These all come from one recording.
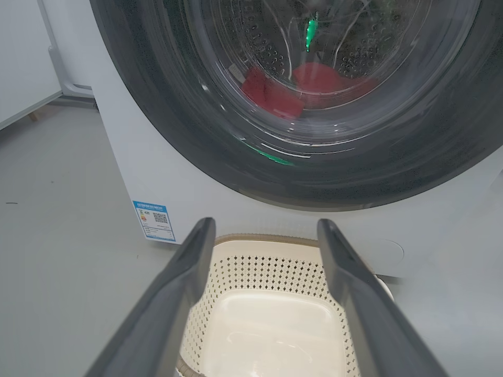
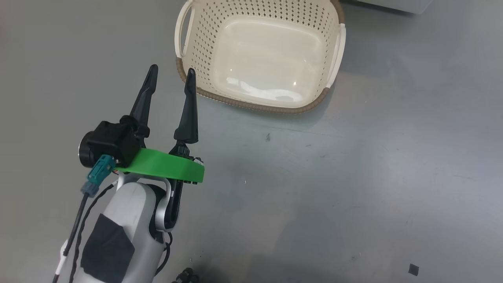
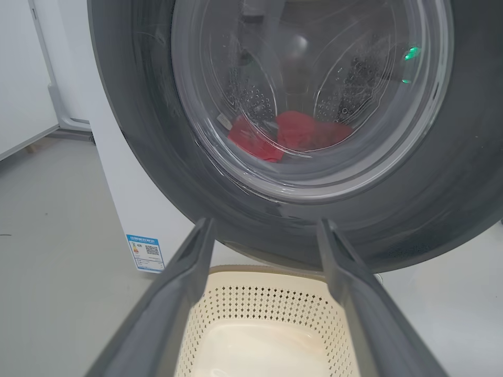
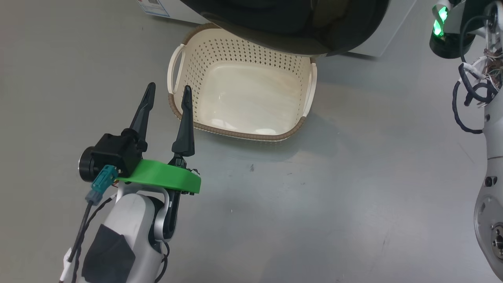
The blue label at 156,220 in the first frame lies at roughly 519 mm from the camera.
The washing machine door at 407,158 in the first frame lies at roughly 309 mm from the camera.
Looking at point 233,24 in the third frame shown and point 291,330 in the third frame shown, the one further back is point 291,330 in the third frame shown.
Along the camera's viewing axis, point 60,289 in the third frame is 561 mm out.
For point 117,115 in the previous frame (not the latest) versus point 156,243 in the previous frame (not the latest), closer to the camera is point 117,115 in the previous frame (not the latest).
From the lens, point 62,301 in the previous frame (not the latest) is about 534 mm away.
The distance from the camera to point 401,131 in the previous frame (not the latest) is 330 mm.
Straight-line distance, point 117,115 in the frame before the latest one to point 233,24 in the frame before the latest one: 199 mm.
